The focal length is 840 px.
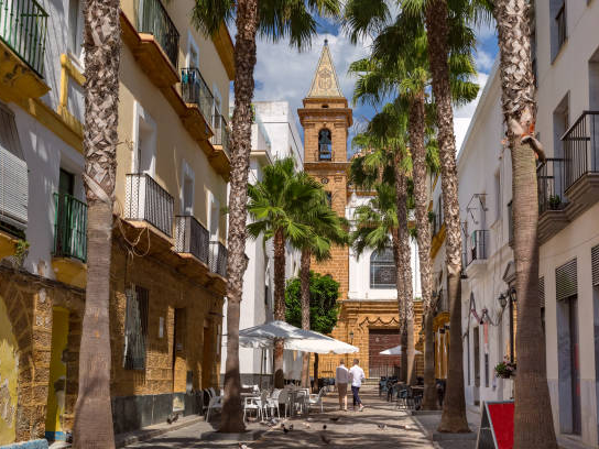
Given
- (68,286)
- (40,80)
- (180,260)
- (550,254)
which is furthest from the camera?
(180,260)

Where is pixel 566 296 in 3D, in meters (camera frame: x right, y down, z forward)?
(5.17, 1.40, 16.21)

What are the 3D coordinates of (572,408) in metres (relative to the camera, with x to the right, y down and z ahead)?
(5.23, 3.54, 16.07)

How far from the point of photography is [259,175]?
132 feet

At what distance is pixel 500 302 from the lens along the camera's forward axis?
73.7 feet

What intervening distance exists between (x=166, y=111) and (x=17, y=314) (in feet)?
32.3

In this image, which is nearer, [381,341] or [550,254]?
[550,254]

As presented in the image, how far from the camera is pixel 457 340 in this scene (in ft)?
54.8

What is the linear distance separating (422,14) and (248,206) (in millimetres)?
10948

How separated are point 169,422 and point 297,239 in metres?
13.5

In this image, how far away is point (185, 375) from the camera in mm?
22985

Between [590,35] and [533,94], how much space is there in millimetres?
4695

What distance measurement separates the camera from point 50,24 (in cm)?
1336

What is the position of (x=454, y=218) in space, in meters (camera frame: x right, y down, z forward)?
(3.31, -0.13, 17.95)

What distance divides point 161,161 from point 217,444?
7.70m

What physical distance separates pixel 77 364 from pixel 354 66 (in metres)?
18.2

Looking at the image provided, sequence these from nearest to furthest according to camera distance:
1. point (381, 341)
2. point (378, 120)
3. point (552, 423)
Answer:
point (552, 423) → point (378, 120) → point (381, 341)

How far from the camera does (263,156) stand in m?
39.8

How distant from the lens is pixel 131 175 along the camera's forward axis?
17.6 m

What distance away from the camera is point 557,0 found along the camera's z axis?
17.3 metres

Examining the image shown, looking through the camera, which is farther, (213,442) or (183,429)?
(183,429)

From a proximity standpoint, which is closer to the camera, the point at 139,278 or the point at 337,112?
the point at 139,278

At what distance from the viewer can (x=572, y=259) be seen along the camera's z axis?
51.7ft
